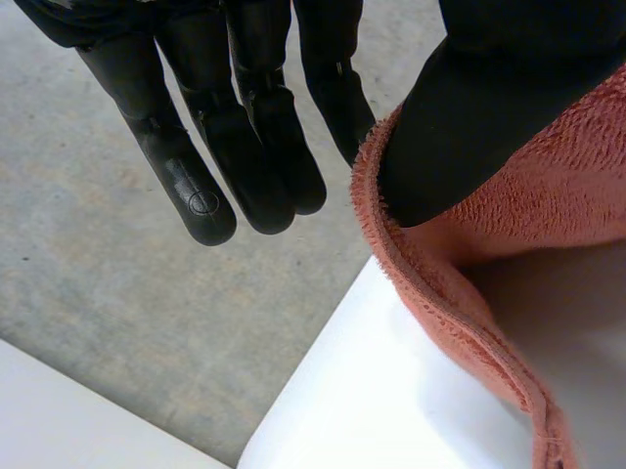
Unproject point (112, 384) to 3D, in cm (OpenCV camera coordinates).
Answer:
(-33.3, 24.4, 63.1)

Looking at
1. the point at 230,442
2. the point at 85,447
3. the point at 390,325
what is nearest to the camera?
the point at 390,325

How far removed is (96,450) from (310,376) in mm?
325

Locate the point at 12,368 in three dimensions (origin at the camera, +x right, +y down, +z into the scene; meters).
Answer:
(-0.453, 0.197, 0.572)

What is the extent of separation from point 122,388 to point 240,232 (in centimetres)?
32.5

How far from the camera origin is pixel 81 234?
0.614 m

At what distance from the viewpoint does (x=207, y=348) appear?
0.651m

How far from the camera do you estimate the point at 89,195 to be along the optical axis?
2.013 ft

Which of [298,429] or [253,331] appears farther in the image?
[253,331]

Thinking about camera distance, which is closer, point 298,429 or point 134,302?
point 298,429

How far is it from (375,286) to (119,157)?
455 mm

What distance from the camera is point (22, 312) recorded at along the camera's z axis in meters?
0.607

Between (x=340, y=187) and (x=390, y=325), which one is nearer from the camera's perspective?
(x=390, y=325)

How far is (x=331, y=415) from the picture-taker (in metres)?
0.439

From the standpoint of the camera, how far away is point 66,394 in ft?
1.923

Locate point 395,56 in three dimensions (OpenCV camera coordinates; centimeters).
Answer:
(14.5, -32.3, 67.8)

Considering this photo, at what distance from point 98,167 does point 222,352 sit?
366mm

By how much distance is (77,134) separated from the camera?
60.8 cm

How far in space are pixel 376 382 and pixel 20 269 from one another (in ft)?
1.900

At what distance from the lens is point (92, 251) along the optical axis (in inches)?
24.33

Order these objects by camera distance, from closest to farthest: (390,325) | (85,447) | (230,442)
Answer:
(390,325)
(85,447)
(230,442)

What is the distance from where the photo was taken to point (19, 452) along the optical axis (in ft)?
1.648

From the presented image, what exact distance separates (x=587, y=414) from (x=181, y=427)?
630mm
